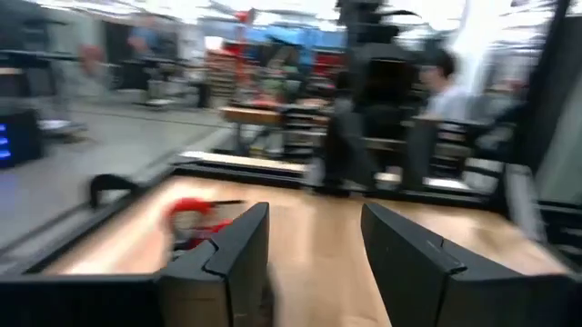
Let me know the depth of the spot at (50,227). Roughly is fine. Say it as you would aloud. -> one hundred eighty-one centimetres
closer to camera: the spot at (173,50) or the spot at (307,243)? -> the spot at (307,243)
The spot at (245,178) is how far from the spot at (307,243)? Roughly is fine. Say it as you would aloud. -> twenty-six centimetres
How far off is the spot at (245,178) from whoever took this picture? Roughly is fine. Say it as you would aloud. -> sixty-seven centimetres
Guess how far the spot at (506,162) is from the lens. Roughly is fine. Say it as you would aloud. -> sixty centimetres
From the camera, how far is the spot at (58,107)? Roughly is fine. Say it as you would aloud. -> three hundred seventy-three centimetres
